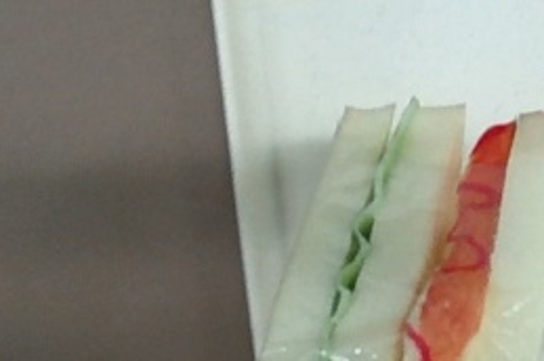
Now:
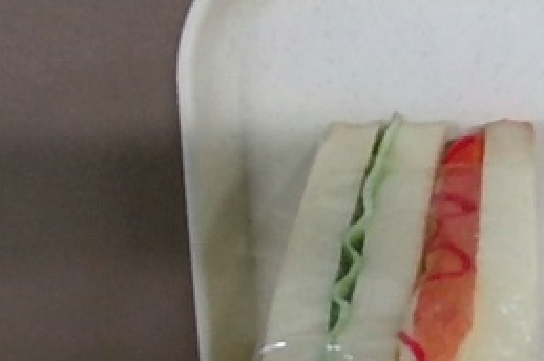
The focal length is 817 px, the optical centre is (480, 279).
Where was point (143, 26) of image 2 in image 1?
out of view
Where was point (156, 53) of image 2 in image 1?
out of view
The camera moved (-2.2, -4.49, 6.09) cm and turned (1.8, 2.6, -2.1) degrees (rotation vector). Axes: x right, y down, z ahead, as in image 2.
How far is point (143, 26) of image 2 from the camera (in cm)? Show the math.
Match in image 1: out of view, so can't triangulate
Estimated depth ≈ 18.1 cm
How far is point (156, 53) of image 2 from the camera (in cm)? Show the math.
Match in image 1: out of view, so can't triangulate
Estimated depth ≈ 18.3 cm
